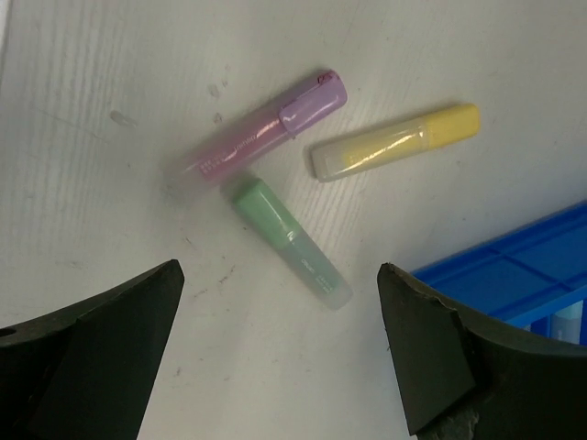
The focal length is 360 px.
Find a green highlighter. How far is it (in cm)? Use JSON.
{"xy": [258, 203], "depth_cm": 21.9}
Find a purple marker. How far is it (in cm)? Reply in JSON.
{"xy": [310, 101], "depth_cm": 20.7}
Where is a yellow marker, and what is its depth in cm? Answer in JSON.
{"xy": [339, 159], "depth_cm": 22.9}
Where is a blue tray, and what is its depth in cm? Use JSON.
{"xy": [525, 275], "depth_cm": 25.3}
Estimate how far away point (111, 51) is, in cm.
18.7
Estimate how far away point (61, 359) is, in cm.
7.2
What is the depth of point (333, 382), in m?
0.31
